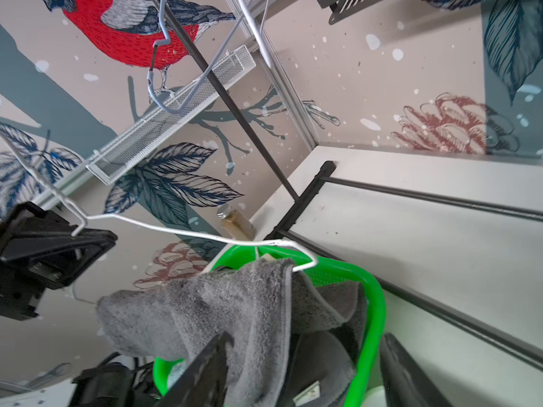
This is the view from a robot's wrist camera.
**Are the gripper fingertips closer than 52 cm to the green basket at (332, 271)? Answer in JSON.**
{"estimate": true}

**In the direction the gripper is pointing, how far off is the grey towel at (163, 322)? I need it in centimetres. Answer in JSON.**
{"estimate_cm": 13.4}

**To center the gripper on the grey towel at (163, 322), go left or right? Answer in JSON.**
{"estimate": "left"}

